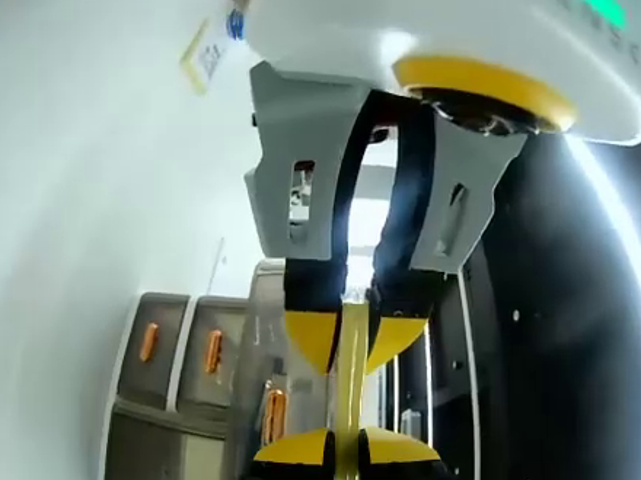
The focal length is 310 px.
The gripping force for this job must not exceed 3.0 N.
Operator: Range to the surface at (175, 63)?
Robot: 30.4 centimetres
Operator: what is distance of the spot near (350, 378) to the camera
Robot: 10.2 centimetres
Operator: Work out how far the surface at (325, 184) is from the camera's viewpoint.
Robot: 9.0 centimetres
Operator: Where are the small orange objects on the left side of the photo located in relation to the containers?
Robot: The small orange objects are in the greyish containers.
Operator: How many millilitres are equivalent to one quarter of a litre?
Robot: 250 millilitres
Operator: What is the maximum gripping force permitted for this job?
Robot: The maximum permitted gripping force is 3.0 N.
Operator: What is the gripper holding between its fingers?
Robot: A long, narrow yellowish object
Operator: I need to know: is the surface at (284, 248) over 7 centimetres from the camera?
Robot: yes
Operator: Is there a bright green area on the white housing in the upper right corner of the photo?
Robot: Yes, there is.
